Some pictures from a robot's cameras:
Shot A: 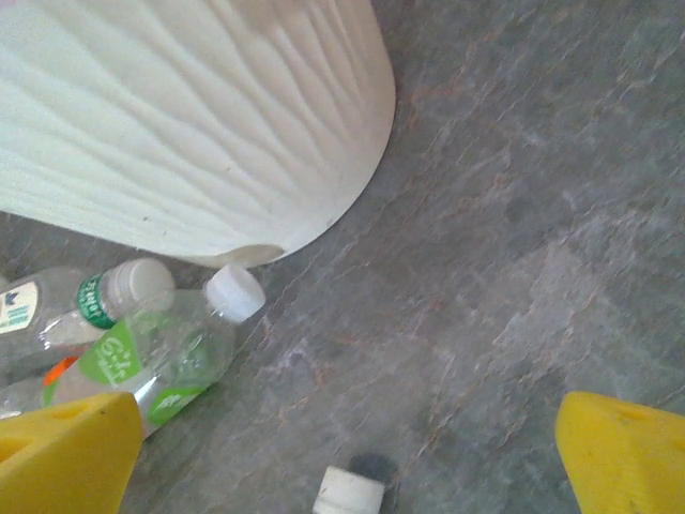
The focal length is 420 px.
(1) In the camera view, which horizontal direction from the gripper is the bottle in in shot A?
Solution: left
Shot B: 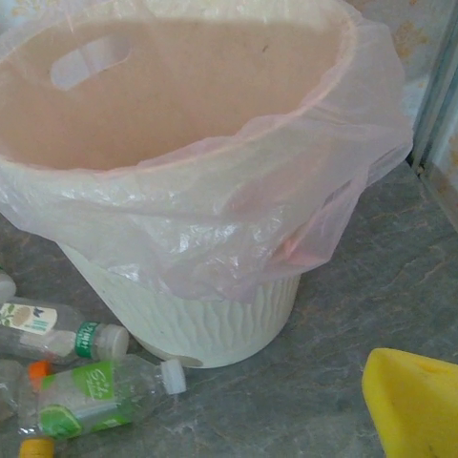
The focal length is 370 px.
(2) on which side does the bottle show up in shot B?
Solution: left
